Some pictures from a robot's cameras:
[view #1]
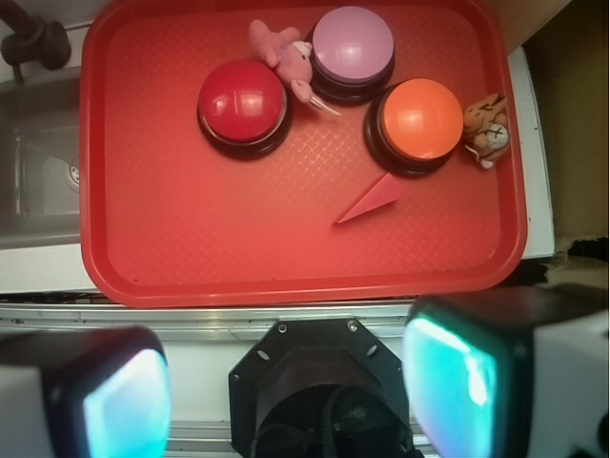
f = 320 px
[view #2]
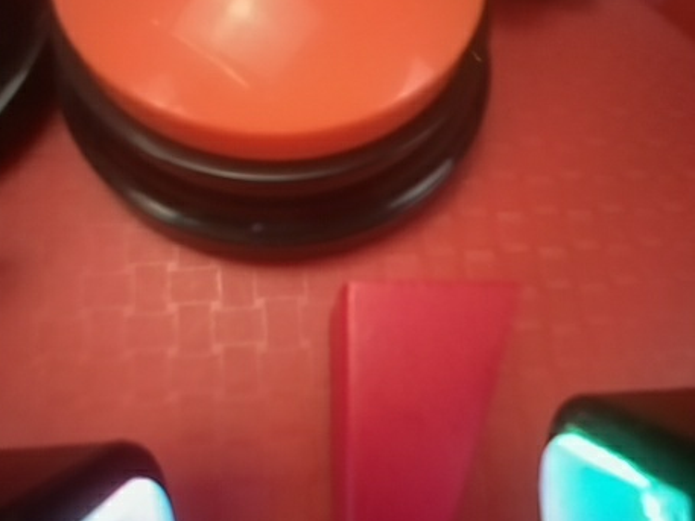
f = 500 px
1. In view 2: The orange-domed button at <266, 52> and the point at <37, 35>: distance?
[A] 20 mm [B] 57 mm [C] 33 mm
B
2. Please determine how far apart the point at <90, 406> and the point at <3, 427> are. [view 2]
16 mm
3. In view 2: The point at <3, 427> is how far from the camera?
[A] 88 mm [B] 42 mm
A
